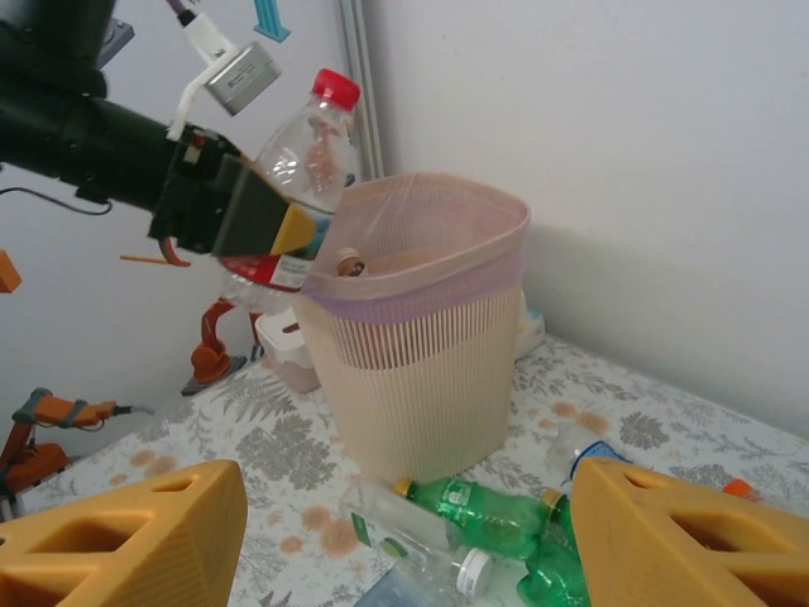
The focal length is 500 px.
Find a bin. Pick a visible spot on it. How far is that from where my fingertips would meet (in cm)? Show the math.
Where the fingertips would meet: at (408, 484), depth ~ 9.4 cm
Bin: at (417, 343), depth ~ 45.8 cm
Forward = object depth - fingertip depth = 45.8 - 9.4 = 36.4 cm
Right of the fingertips ~ 1.0 cm
Down from the fingertips ~ 0.3 cm
Total distance = sqrt(forward**2 + right**2 + down**2) = sqrt(36.4**2 + 1.0**2 + 0.3**2) = 36.4 cm
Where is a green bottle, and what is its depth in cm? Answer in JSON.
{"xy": [506, 512], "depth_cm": 49.1}
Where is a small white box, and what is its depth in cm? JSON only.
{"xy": [288, 355], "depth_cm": 72.2}
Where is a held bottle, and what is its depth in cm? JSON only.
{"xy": [310, 152], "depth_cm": 33.4}
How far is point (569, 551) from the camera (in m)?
0.460
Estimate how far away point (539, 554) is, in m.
0.456
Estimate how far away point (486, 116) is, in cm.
78.2
